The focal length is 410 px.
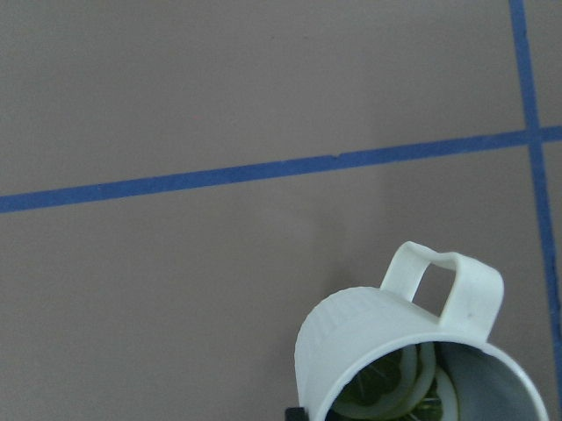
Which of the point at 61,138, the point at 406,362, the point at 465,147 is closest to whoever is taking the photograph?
the point at 406,362

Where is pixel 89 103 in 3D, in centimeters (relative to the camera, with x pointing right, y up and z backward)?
(-11.7, 6.7, -24.8)

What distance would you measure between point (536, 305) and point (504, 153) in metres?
0.102

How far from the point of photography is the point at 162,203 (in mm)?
250

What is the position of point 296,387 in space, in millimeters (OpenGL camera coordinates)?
(9, -109, -254)

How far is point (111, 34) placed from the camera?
24.9 cm

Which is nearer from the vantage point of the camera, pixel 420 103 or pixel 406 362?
pixel 406 362

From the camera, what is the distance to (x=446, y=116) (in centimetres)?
26.5

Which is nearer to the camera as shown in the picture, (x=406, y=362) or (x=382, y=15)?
(x=406, y=362)

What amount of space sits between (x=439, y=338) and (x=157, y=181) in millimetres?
178

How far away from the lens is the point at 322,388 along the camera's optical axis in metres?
0.157

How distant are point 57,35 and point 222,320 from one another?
7.90 inches

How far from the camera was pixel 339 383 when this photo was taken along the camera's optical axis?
150 mm

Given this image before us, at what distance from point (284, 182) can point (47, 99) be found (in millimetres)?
152

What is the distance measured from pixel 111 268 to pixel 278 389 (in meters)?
0.127

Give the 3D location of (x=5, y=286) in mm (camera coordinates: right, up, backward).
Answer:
(-164, -44, -241)

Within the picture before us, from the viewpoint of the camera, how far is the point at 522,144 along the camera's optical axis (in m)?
0.269

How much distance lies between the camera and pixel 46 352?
9.56 inches

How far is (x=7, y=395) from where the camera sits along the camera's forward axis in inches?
9.46

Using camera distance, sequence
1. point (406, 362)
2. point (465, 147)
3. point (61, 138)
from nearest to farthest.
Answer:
point (406, 362)
point (61, 138)
point (465, 147)

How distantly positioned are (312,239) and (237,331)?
0.241 feet

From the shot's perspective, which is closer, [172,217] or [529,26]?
[172,217]

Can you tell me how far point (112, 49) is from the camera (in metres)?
0.249
